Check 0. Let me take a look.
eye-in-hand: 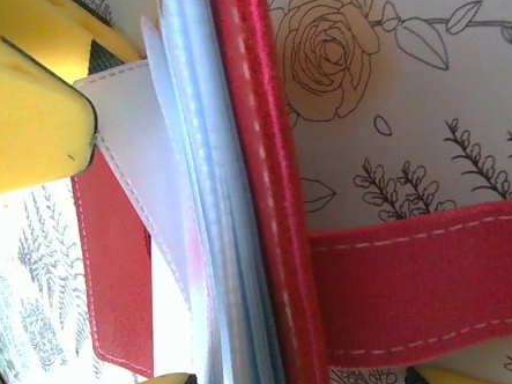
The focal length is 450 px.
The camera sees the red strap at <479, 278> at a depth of 70 millimetres.
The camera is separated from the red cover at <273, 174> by 74 millimetres.
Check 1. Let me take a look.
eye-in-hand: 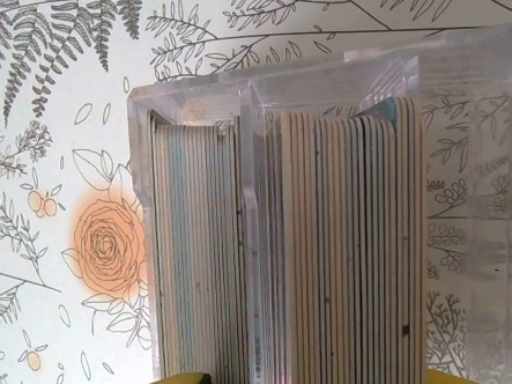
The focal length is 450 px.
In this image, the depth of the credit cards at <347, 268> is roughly 71 millimetres.
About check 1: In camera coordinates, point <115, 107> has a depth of 192 millimetres.
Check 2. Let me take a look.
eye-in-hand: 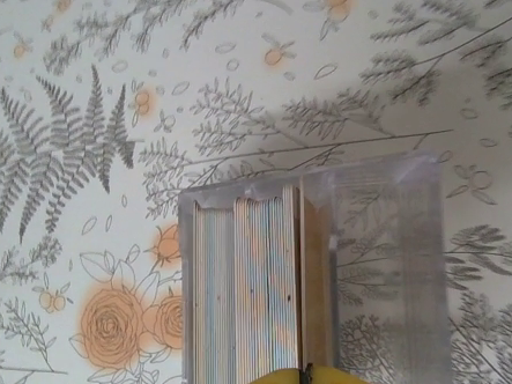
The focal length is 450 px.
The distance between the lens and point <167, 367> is 224 millimetres.
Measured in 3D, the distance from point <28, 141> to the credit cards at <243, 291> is 208 millimetres.
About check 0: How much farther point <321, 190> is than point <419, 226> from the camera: 24 millimetres.
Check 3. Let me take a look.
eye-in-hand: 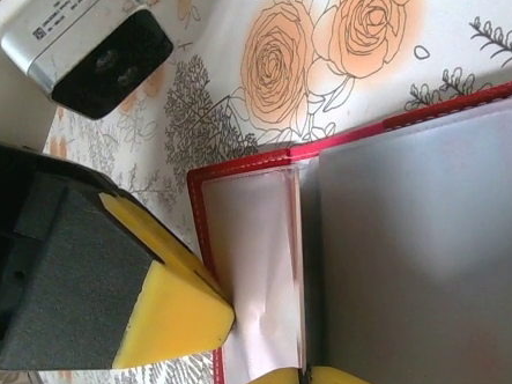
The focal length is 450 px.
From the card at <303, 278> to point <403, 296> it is 32 millimetres.
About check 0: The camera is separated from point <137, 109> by 115 millimetres.
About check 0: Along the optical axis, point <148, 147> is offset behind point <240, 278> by 39 millimetres.
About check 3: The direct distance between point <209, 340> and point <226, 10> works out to 122 millimetres.
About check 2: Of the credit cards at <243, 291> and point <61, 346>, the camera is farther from point <61, 346>.
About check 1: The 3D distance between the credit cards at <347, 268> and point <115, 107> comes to 148 millimetres.
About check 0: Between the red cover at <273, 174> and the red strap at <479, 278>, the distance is 38 millimetres.
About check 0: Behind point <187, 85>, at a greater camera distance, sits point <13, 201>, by 193 millimetres.
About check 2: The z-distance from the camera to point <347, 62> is 214 millimetres.
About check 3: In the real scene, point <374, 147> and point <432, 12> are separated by 33 millimetres, point to point.
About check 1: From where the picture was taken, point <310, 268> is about 72 millimetres away.
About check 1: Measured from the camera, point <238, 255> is 84 millimetres away.
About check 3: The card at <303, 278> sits 124 millimetres from the camera.
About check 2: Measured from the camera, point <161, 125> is 251 millimetres away.
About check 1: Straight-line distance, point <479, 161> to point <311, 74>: 59 millimetres.
